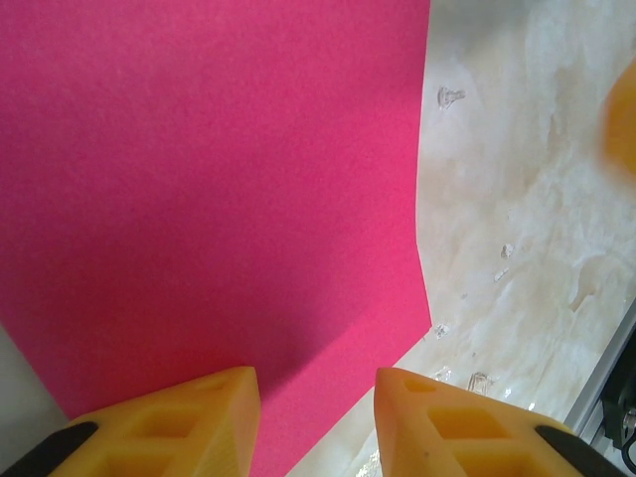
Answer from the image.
the pink paper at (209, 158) camera distance (mm) = 79
in-plane offset from the gripper's centerline to the pink paper (mm; use signs: + is right and up) = -22, 52
